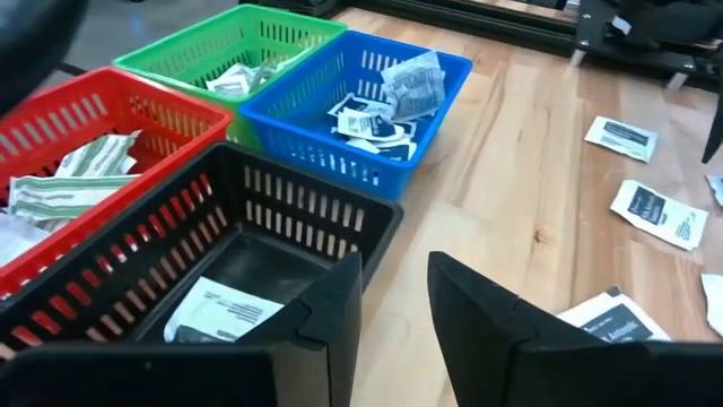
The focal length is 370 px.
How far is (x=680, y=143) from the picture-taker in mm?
330

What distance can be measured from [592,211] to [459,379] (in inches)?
9.04

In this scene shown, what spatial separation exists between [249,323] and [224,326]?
11mm

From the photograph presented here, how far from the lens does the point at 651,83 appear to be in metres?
0.41

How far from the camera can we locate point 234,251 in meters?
0.21

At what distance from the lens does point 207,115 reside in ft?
0.72

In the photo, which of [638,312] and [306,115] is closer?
[638,312]

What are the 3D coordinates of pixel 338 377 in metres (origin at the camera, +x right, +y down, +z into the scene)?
(-0.005, 0.031, 0.067)

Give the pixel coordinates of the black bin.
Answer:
(193, 271)

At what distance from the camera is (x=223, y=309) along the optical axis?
0.590 ft

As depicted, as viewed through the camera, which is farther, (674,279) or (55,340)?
(674,279)

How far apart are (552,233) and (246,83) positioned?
262 mm

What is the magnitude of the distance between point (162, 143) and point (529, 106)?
1.064 feet

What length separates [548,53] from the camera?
1.479 ft

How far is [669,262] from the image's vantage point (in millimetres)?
231

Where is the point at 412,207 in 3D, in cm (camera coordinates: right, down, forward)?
(3.3, 0.0, 25.1)

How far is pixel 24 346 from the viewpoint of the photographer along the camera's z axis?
134 millimetres

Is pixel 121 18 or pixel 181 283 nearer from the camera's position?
pixel 181 283
